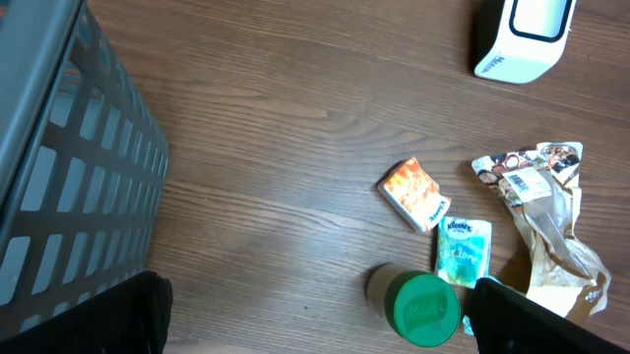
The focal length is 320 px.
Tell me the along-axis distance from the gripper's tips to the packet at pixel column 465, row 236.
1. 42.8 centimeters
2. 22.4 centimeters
2. 22.4 centimeters
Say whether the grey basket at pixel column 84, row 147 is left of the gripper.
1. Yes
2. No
1. Yes
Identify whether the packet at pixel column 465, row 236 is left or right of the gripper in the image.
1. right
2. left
1. right
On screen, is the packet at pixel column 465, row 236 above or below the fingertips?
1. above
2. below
1. above
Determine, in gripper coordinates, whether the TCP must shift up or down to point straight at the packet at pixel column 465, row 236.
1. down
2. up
1. down
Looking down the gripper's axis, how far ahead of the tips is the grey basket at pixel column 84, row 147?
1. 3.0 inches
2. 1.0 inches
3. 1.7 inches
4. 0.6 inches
1. 3.0 inches
